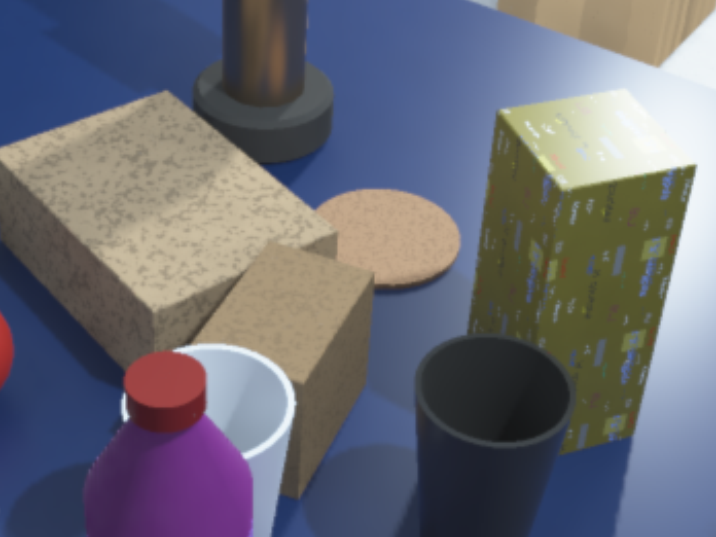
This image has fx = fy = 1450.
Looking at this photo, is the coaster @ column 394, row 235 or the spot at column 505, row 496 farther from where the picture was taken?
coaster @ column 394, row 235
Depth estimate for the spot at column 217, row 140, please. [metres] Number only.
0.879
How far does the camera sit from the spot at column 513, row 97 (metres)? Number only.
1.061
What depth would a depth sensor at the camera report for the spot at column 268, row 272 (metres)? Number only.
0.761
